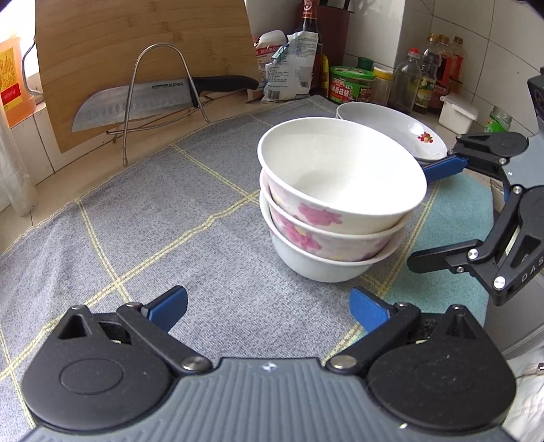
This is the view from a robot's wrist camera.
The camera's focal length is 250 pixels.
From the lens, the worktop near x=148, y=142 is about 33 cm away.
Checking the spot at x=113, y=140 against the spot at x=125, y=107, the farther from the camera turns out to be the spot at x=113, y=140.
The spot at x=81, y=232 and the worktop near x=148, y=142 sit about 18 cm from each other.
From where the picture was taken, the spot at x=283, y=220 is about 14 cm away.
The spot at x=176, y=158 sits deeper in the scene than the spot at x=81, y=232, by 9 cm.
